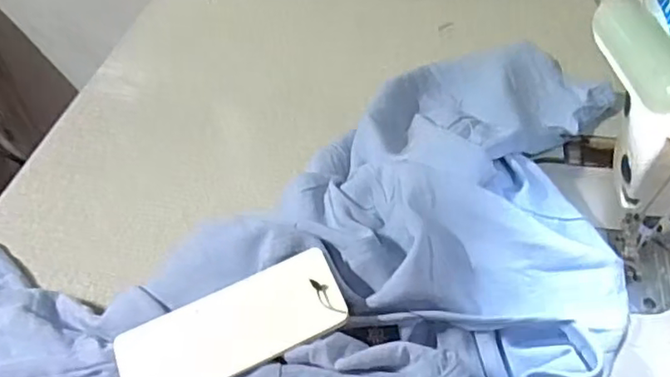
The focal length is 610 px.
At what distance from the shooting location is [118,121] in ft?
1.70

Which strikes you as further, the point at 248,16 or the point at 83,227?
the point at 248,16

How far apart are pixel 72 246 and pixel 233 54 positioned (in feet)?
0.78

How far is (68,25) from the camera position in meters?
0.79

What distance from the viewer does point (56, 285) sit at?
40.9 centimetres

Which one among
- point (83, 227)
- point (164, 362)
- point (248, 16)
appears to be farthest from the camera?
point (248, 16)

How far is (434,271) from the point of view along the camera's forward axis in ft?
1.10

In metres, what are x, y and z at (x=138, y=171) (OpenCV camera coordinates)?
(-0.154, -0.014, 0.478)

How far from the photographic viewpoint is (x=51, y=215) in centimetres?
45.2

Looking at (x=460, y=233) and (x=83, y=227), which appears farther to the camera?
(x=83, y=227)

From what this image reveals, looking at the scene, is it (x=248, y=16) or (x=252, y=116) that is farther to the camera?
(x=248, y=16)

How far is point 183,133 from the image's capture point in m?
0.51

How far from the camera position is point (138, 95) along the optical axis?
53.7cm

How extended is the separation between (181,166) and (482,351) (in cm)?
26.9

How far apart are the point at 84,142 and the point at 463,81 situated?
0.32m

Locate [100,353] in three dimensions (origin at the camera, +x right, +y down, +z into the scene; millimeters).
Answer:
(-126, 89, 330)

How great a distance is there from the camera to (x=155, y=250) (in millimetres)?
425

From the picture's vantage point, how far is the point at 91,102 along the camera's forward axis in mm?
534

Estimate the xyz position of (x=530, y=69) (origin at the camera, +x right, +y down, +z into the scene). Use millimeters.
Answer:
(168, -102, 522)

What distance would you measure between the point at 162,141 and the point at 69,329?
0.603 feet

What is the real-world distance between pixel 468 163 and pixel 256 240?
0.13 m

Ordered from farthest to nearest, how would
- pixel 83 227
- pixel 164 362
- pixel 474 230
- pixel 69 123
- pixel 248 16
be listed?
pixel 248 16 > pixel 69 123 > pixel 83 227 > pixel 474 230 > pixel 164 362

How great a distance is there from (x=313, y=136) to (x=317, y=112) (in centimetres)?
2.9
